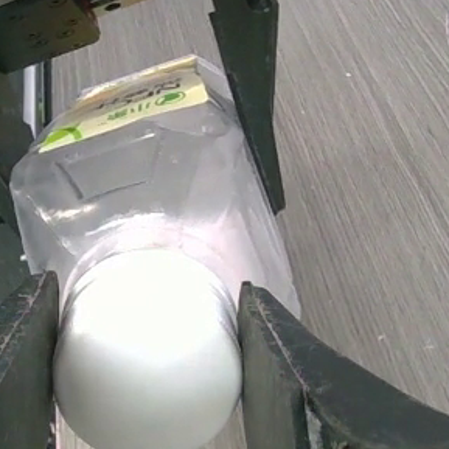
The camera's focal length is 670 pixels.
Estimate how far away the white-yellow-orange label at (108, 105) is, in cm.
21.2
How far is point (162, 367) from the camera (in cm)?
12.8
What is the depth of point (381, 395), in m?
0.084
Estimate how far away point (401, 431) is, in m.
0.068
